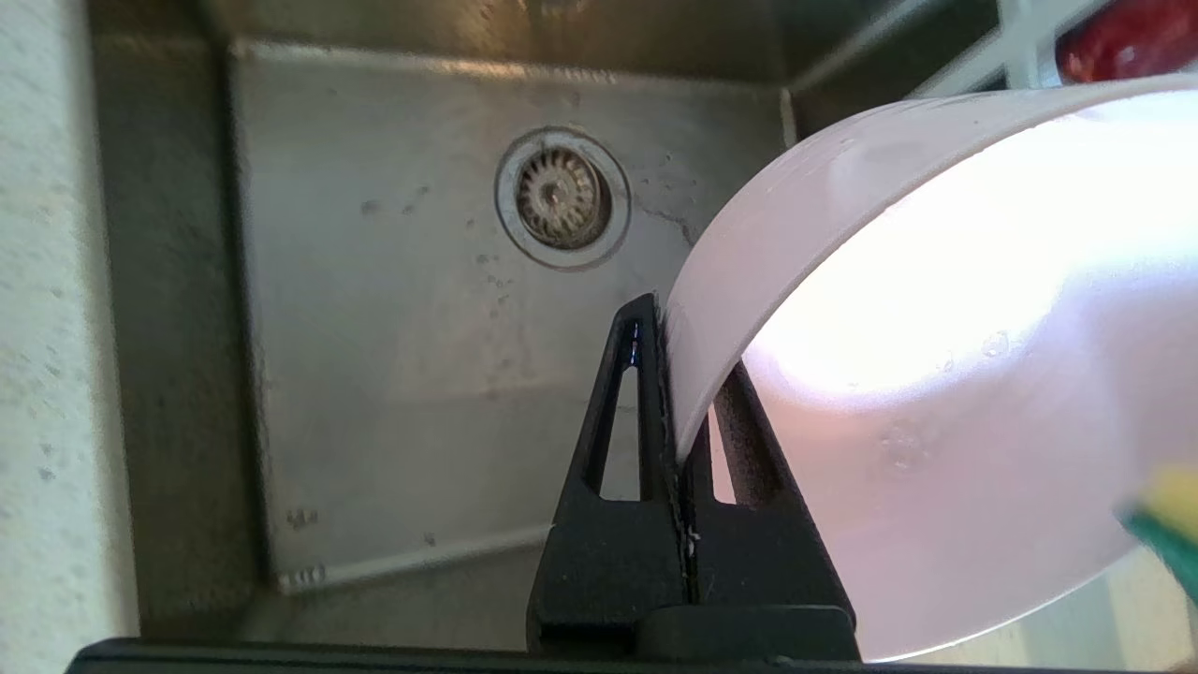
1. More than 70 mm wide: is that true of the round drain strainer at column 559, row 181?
yes
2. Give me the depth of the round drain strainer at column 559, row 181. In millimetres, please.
514 mm
